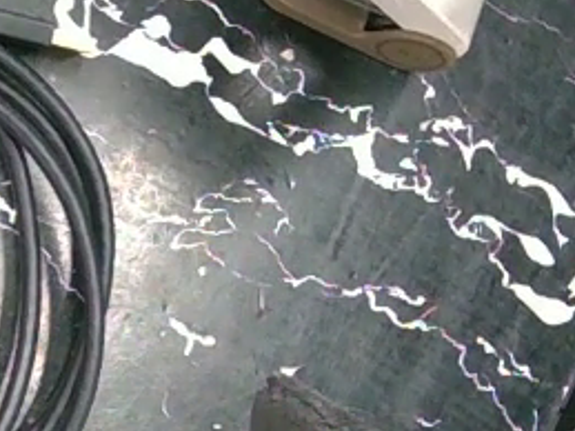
<question>Depth ordering question: the spot at pixel [542, 305] in front of the spot at pixel [158, 207] relative to the camera?</question>
<answer>no</answer>
<question>Checking: how far is the spot at pixel [65, 418] from my camera right now? Use mm. No need to be exact. Answer in a sentence.</question>
<answer>Relative to the camera, the spot at pixel [65, 418] sits at a depth of 263 mm.</answer>
<question>The spot at pixel [127, 354] closer than 600 mm to the lens?</question>
<answer>yes</answer>
<question>What's the depth of the spot at pixel [271, 38] in this frame? Use mm. No need to be exact. Answer in a sentence.</question>
<answer>In this image, the depth of the spot at pixel [271, 38] is roughly 307 mm.</answer>
<question>I'd like to know the distance between the spot at pixel [65, 418] and the spot at pixel [158, 207]. Use mm. No need to be exact. Answer in a sentence.</question>
<answer>A straight line from the spot at pixel [65, 418] to the spot at pixel [158, 207] would be 68 mm long.</answer>
